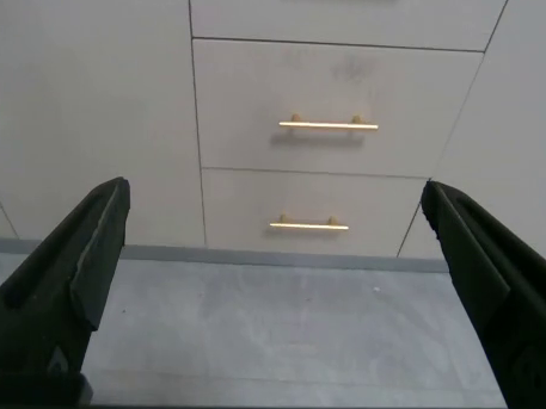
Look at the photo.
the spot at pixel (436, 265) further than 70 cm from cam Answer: Yep.
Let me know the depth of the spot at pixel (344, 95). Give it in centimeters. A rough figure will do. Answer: 62 cm.
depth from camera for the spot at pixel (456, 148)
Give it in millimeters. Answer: 703 mm.
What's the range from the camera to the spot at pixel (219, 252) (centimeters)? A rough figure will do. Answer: 88 cm.
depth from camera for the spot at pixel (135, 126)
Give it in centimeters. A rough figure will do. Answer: 66 cm.
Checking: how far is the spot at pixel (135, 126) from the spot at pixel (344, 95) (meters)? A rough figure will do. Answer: 0.35 m.
